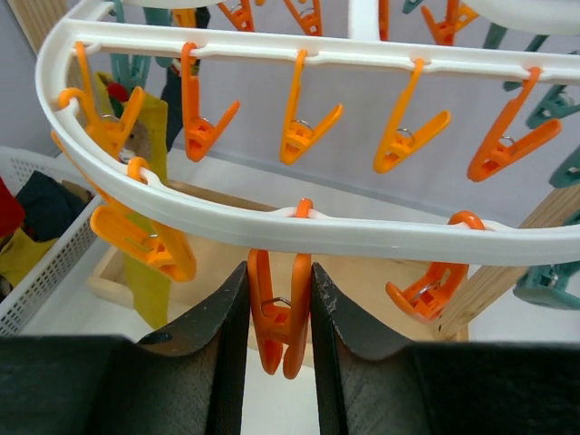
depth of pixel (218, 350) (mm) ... 70
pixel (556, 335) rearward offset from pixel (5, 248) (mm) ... 96
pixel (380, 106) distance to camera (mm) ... 614
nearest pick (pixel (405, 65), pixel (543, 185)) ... pixel (405, 65)
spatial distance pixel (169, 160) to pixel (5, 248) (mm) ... 366
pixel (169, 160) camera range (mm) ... 780
